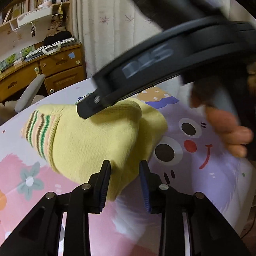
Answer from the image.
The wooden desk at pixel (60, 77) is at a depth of 78.9 cm.
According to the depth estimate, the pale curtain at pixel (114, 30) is 48.1 cm from the camera.
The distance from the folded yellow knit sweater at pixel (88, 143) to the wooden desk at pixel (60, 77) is 90.9 cm.
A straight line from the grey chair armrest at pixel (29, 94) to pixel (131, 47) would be 50.6 cm long.
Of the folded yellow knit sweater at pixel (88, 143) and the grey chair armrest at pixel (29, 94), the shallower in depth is the folded yellow knit sweater.
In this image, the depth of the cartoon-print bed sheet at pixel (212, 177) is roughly 19.1 cm.
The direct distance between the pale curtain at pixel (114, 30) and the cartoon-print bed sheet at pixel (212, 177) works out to 72.5 cm.
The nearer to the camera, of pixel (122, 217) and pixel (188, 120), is pixel (122, 217).
